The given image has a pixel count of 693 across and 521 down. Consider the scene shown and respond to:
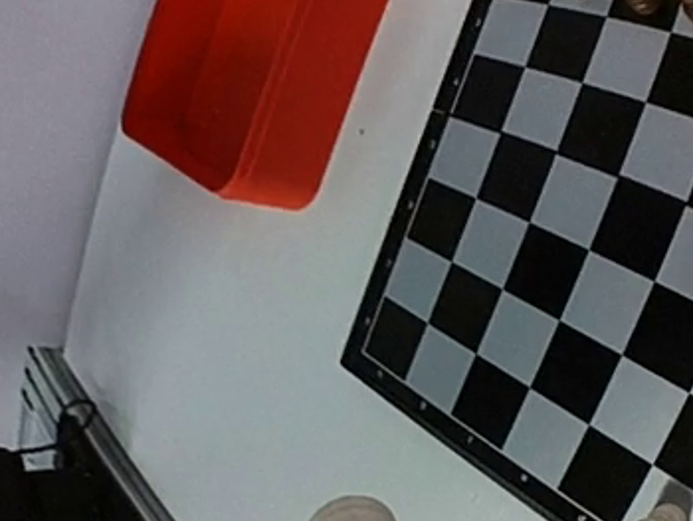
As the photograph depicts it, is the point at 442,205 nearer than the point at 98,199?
Yes

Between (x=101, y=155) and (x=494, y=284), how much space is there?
19.40 inches

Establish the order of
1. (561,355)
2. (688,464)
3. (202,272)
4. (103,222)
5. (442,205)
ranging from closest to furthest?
(688,464) < (561,355) < (442,205) < (202,272) < (103,222)

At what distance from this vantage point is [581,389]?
0.848ft

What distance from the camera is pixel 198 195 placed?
50.9 cm

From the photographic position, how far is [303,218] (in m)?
0.416

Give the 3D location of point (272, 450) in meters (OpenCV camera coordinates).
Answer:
(-0.048, 0.120, 0.419)

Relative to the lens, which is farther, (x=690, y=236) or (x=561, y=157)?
(x=561, y=157)

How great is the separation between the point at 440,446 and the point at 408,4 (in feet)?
0.794

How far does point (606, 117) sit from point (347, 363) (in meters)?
0.183

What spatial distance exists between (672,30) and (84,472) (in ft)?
1.845

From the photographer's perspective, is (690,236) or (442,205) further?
(442,205)

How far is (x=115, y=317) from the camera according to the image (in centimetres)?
60.2

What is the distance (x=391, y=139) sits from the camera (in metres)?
0.370

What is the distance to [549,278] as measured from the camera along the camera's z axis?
0.274 m

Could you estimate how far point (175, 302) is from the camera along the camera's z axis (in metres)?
0.521

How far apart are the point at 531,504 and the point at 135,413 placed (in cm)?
39.1

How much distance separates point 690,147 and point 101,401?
0.555 m

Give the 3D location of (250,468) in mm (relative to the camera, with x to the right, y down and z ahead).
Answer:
(-65, 137, 434)

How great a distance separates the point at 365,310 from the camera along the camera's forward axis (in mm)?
351

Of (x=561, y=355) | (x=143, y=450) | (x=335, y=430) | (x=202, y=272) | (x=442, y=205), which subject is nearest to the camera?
(x=561, y=355)

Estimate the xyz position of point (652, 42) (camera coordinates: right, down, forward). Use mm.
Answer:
(122, -90, 248)

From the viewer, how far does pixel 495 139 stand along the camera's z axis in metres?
0.301
